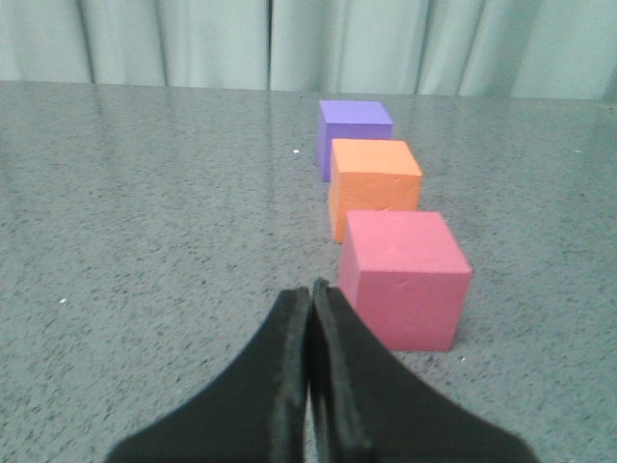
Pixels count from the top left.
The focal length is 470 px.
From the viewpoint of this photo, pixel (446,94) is sixty-nine centimetres away.
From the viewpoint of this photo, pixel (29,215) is thirty-eight centimetres away.
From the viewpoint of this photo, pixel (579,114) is sixty-five centimetres away.
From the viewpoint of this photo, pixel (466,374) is twenty-seven centimetres away.
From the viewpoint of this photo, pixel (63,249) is thirty-four centimetres away.
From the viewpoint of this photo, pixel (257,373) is seven centimetres away.
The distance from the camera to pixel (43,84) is sixty-three centimetres.
